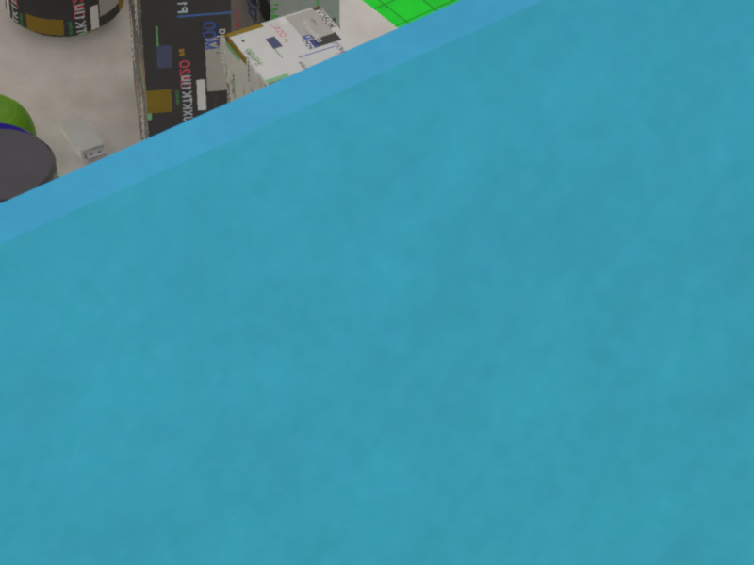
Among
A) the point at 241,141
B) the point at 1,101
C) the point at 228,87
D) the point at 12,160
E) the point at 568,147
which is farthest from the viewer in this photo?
the point at 1,101

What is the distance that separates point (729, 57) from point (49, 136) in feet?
2.861

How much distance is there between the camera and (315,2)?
2.041 meters

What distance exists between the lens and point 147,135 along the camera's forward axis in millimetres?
1909

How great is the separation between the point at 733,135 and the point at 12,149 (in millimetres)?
417

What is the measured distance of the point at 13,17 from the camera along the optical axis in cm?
215.4

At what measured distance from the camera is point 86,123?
6.752ft

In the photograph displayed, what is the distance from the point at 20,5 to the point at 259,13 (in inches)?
7.88

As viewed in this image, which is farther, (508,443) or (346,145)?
(508,443)

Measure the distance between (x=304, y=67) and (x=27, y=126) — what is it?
0.312 meters

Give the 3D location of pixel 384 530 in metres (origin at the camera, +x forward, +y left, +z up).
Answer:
(1.314, -0.003, -0.113)

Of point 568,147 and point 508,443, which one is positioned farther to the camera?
point 508,443

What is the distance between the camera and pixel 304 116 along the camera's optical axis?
3.700 feet

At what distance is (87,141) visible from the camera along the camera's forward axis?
2042 mm

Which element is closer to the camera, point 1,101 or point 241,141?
point 241,141

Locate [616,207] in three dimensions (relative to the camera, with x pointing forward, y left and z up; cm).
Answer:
(128.9, -10.7, 3.3)

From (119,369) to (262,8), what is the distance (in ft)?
3.052

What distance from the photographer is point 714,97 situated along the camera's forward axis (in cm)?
129.0

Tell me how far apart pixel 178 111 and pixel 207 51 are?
0.167ft

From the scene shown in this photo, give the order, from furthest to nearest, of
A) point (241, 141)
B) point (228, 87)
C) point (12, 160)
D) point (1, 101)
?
point (1, 101) > point (228, 87) > point (12, 160) > point (241, 141)

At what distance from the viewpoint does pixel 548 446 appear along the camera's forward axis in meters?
1.360

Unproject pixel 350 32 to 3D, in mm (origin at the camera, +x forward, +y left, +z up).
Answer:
(2156, 20, 186)

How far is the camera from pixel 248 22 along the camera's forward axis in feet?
6.829
